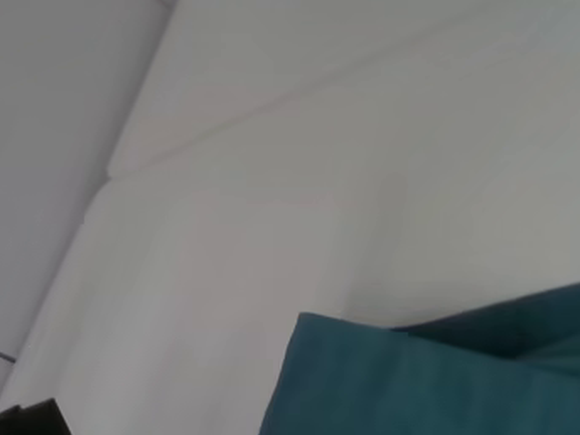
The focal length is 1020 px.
Q: Which is nearer to the camera, would you say: pixel (398,245) or pixel (290,68)? Format: JSON
A: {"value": "pixel (398,245)"}
Q: depth from camera for pixel (282,309)
(Unit: mm) Format: JSON
A: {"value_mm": 546}
Q: What's the range from the camera to pixel (213,311) (mm)? Format: JSON
A: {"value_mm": 620}
Q: What's the 3D distance pixel (282,309) to pixel (213,311) (mm)? Format: JSON
A: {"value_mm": 86}
